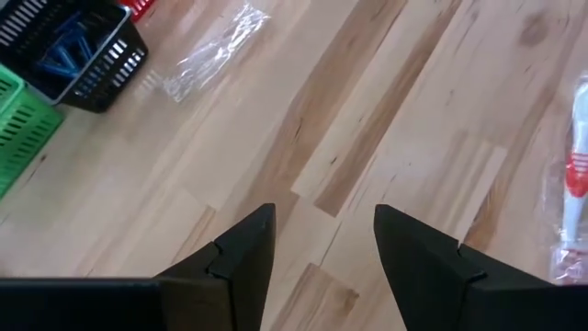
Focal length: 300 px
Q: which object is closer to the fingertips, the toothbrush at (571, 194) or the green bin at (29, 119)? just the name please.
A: toothbrush
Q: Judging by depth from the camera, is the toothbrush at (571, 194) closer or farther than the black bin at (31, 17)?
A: closer
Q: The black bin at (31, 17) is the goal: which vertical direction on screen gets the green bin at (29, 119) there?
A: up
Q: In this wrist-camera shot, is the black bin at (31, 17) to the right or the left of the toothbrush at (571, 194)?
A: left
